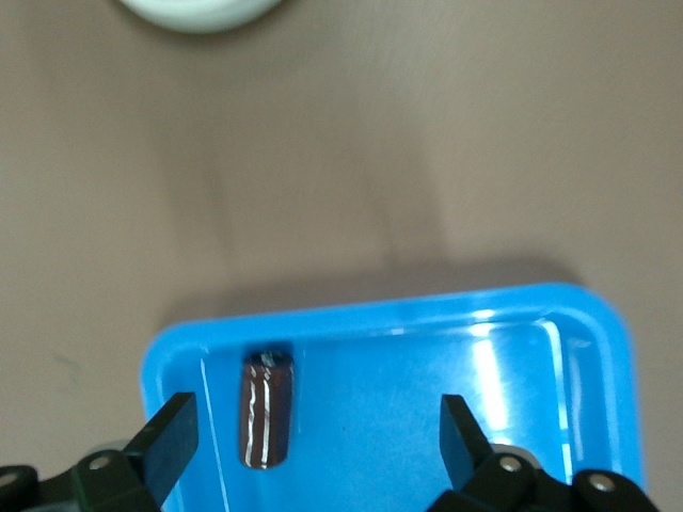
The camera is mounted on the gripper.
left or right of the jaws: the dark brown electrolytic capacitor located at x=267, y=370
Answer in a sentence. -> Relative to the gripper, the dark brown electrolytic capacitor is on the left.
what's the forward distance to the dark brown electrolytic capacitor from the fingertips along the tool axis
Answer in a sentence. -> Measured along the approach axis, the fingertips are short of the dark brown electrolytic capacitor by 5.5 centimetres.
